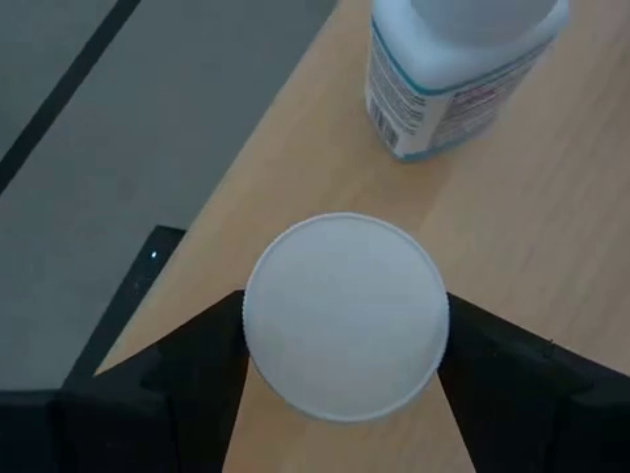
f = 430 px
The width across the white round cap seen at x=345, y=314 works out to 1.7 inches.
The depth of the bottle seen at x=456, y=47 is 4.3 inches.
